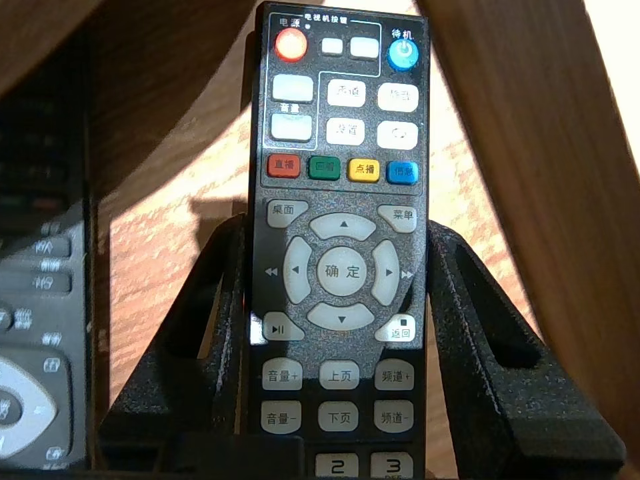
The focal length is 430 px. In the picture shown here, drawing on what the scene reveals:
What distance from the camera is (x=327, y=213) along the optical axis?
0.089m

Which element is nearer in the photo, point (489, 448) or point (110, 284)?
point (489, 448)

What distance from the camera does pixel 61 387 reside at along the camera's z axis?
0.126 meters

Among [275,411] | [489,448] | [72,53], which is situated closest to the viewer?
[489,448]

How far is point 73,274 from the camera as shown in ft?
0.405

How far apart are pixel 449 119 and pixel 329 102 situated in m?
0.060

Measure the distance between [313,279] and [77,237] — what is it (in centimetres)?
7.7

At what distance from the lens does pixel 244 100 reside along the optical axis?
137 millimetres

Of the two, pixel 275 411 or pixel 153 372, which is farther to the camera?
pixel 275 411

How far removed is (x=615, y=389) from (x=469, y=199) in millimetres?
65

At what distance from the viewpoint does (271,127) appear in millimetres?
88

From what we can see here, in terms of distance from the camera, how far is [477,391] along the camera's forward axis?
0.067 metres

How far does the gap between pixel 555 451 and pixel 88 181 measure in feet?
0.413

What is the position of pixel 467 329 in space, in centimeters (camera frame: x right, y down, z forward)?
(2.4, 1.5, 7.2)

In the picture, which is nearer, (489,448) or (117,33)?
(489,448)

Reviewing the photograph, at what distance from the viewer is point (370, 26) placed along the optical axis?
0.091m

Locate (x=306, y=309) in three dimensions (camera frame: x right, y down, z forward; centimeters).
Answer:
(-0.3, 1.4, 8.7)

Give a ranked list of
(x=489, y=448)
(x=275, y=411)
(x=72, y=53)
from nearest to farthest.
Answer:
(x=489, y=448) < (x=275, y=411) < (x=72, y=53)

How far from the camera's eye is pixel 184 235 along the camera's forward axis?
140 millimetres

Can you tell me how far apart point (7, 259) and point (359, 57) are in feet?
0.364

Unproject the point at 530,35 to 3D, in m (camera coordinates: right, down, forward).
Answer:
(0.043, -0.042, 0.090)

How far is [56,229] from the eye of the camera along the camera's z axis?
0.121 meters

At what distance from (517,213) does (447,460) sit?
0.090 metres
